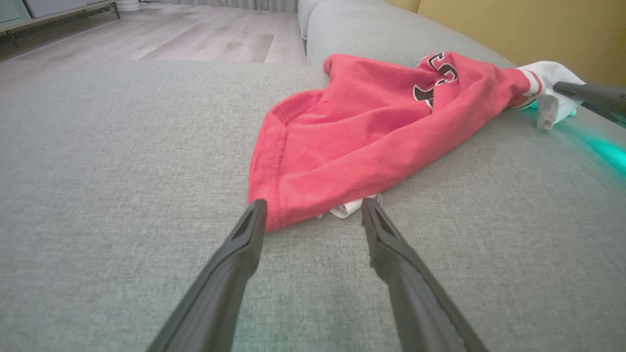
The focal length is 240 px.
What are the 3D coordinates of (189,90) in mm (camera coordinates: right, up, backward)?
(-131, 102, -250)

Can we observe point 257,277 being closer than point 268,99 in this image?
Yes

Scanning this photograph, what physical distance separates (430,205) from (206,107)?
0.682 ft

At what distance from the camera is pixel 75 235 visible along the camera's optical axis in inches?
4.93

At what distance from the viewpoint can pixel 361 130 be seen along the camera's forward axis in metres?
0.184

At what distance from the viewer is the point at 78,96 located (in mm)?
239

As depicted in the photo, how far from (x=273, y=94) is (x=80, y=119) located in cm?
17.5

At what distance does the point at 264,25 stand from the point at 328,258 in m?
2.719

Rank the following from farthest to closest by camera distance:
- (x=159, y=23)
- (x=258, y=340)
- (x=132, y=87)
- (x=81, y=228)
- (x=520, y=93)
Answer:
(x=159, y=23) → (x=132, y=87) → (x=520, y=93) → (x=81, y=228) → (x=258, y=340)

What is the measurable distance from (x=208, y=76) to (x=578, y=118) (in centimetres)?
46.0

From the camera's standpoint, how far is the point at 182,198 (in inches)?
5.77

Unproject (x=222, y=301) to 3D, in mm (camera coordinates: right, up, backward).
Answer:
(-24, -31, -64)

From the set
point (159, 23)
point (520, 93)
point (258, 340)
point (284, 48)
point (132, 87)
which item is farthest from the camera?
point (159, 23)

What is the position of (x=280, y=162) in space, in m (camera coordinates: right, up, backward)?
(-0.022, 0.017, -0.163)

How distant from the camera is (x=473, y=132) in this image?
203 mm

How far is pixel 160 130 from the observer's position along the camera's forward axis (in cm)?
19.3

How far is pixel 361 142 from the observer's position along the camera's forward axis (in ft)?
0.594

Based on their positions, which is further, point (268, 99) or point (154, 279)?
point (268, 99)

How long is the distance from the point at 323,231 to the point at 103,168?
155 mm

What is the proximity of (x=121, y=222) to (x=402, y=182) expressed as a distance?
17.7 cm

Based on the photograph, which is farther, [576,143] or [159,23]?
[159,23]

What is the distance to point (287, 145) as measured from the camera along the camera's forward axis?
0.176m

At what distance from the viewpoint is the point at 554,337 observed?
111 millimetres
